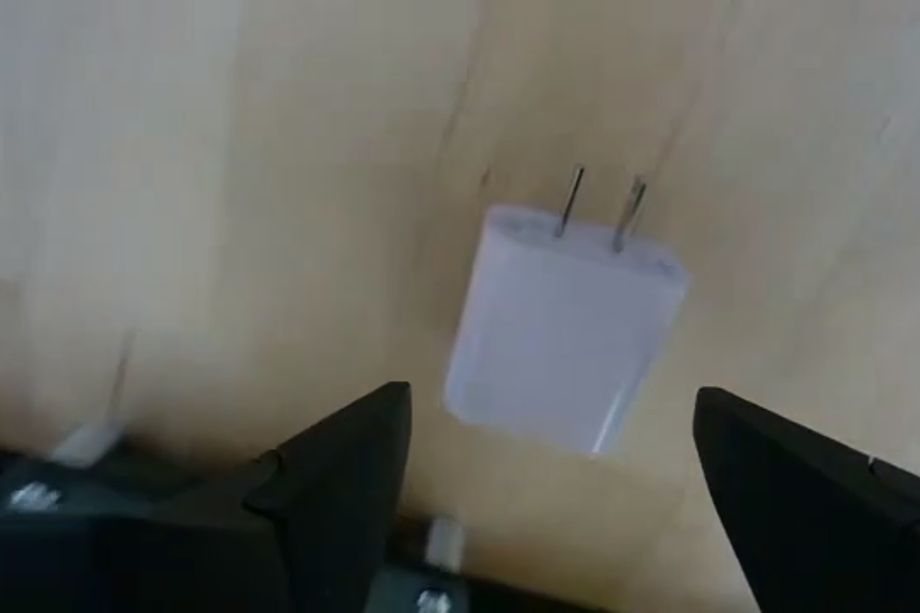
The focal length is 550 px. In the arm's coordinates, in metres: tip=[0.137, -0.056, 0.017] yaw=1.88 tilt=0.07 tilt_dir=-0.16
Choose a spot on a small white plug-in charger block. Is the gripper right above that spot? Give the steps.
Small white plug-in charger block: at (564, 329)
Where the gripper would land: (548, 394)
Error right in the image ~ 0.003 m
Error up in the image ~ 0.015 m
Image right, in the arm's axes = (cos(yaw), sin(yaw)) = (cos(1.88), sin(1.88)) = (-0.304, 0.953)
Image up, in the arm's axes = (-sin(yaw), cos(yaw)) = (-0.953, -0.304)
Move = error right * image right + error up * image up = 0.003 * (-0.304, 0.953) + 0.015 * (-0.953, -0.304) = (-0.015, -0.002) m
Target = tip + move = (0.137, -0.056) + (-0.015, -0.002) = (0.122, -0.058) m
Length of the move = sqrt((-0.015)**2 + (-0.002)**2) = 0.015 m
Lined up (within 0.02 m)? 0.015 < 0.02, so yes
